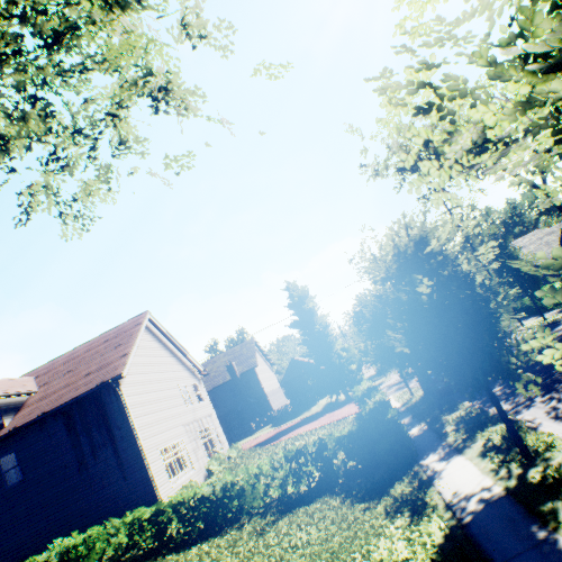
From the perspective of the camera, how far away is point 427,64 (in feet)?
7.05

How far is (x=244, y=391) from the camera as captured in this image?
44655 mm

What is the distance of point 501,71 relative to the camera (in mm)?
1997

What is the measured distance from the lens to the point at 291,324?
38930 mm

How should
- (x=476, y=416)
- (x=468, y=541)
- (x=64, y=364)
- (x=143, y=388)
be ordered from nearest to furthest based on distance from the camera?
(x=468, y=541) < (x=476, y=416) < (x=143, y=388) < (x=64, y=364)

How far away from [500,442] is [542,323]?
60.6ft

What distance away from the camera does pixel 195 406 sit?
25122mm

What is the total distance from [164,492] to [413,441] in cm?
1245

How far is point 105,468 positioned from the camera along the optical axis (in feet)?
58.8

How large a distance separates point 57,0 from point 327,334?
109 ft

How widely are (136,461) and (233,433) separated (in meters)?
25.4

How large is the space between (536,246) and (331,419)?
36272 millimetres

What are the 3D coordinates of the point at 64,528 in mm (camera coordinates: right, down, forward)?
(-10276, 11919, 17652)

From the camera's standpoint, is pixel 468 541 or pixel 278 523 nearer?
pixel 468 541

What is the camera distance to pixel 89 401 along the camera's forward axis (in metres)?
18.8

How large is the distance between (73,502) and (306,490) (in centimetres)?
1246

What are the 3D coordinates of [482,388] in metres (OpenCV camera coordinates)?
(4.86, 2.59, 8.19)

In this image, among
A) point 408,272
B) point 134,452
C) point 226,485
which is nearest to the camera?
point 408,272

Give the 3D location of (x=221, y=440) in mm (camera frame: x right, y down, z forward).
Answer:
(-4218, 11706, 26310)

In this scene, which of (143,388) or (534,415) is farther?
(143,388)

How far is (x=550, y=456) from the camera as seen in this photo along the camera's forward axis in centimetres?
734

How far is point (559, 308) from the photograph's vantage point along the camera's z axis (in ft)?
83.1

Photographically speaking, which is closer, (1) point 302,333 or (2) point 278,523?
(2) point 278,523
